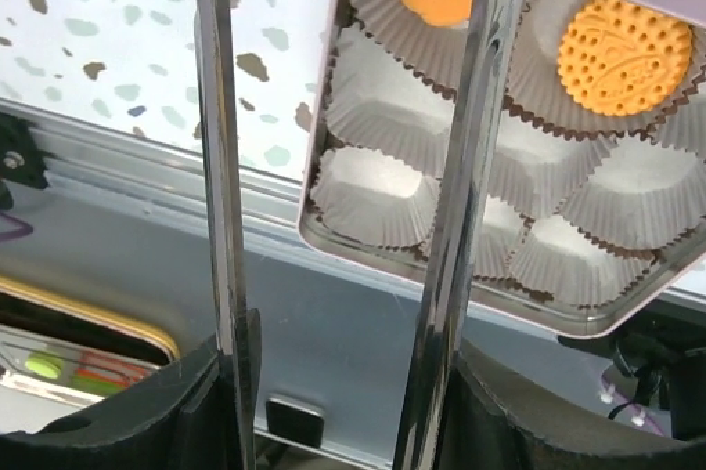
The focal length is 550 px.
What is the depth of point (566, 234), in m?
0.294
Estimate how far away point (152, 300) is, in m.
0.557
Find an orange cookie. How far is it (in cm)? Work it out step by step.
Pixel: (626, 54)
Edge pixels: (562, 39), (680, 81)
Span in the image = sqrt((680 - 562)^2 + (81 - 39)^2) = 125 px
Actual span ≈ 4.6 cm
Depth = focal length * actual span / span in the image = 550 * 4.6 / 125 = 20.2 cm
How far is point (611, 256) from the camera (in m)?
0.293
